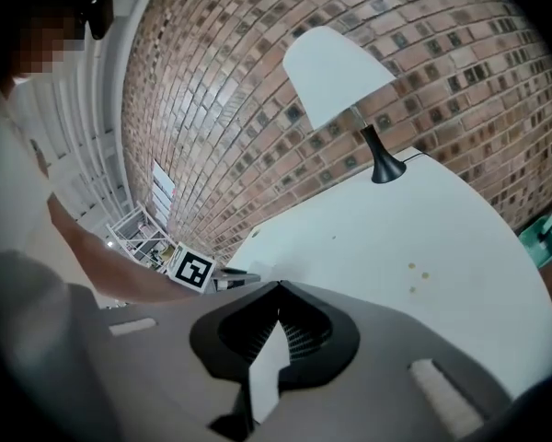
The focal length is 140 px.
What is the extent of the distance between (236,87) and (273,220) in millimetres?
577

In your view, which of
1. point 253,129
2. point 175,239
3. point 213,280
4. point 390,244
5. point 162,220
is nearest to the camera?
point 390,244

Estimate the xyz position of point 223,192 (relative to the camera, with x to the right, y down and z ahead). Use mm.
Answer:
(-301, -158, 753)

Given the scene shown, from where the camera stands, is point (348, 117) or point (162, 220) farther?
point (162, 220)

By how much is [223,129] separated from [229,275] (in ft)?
1.86

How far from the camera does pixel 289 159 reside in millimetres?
490

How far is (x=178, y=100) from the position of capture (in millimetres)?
469

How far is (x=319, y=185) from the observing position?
0.51 meters

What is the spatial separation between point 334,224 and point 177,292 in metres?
0.36

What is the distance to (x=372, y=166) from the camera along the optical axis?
38.0 cm

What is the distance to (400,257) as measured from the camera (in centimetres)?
15.0

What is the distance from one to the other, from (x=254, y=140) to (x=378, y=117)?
1.432 ft

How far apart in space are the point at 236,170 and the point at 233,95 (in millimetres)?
322

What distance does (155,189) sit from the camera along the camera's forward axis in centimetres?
113.3

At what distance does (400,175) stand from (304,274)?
31.9cm

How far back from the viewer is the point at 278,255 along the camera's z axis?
15.44 inches

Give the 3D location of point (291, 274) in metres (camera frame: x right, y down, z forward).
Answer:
(0.033, 0.118, 0.293)

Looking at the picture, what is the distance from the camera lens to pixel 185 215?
3.836 ft

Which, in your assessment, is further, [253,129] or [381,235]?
[253,129]

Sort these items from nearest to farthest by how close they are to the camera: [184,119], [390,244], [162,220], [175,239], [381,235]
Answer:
[390,244]
[381,235]
[184,119]
[162,220]
[175,239]

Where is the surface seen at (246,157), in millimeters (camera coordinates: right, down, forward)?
(-129, -269, 555)

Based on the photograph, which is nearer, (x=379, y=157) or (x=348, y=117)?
(x=379, y=157)

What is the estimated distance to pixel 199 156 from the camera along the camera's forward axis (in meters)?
0.65
